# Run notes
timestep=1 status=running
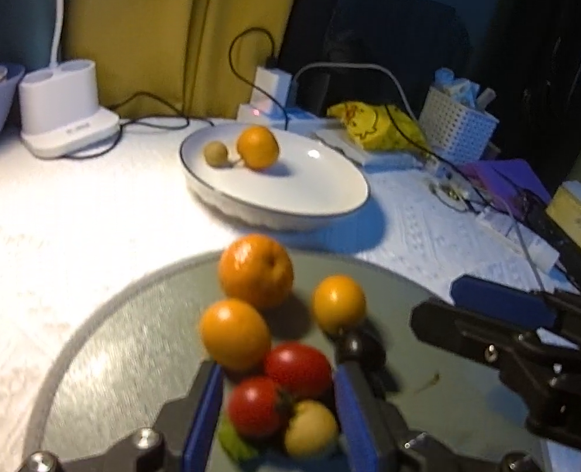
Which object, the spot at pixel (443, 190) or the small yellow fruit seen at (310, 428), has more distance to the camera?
The spot at pixel (443, 190)

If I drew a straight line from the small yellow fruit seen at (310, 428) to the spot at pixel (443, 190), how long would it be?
0.414 m

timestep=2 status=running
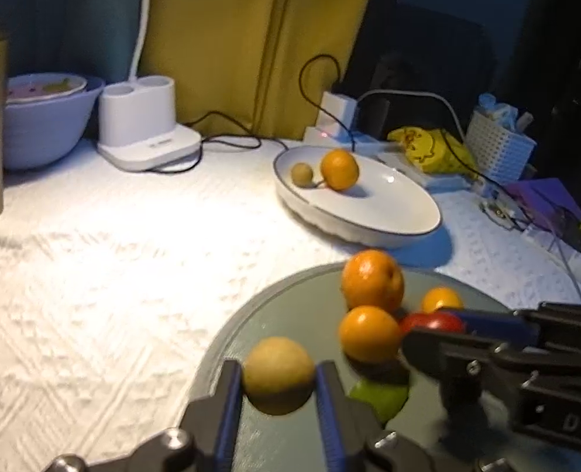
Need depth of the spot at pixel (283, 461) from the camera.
0.141 m

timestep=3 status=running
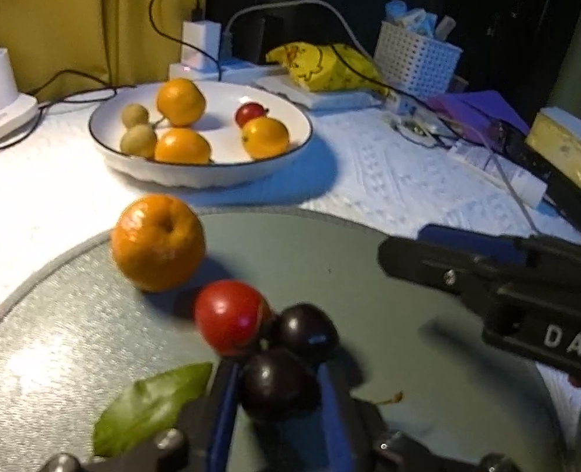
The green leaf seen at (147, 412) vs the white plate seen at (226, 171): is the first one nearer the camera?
Yes

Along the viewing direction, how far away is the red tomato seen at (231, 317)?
0.129 m

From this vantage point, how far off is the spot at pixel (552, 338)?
0.076 m

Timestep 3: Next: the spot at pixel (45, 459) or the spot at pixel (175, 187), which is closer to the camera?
The spot at pixel (45, 459)

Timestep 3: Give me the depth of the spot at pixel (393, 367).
0.156 m

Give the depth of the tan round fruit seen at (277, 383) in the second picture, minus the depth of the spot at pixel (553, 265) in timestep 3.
-0.037 m

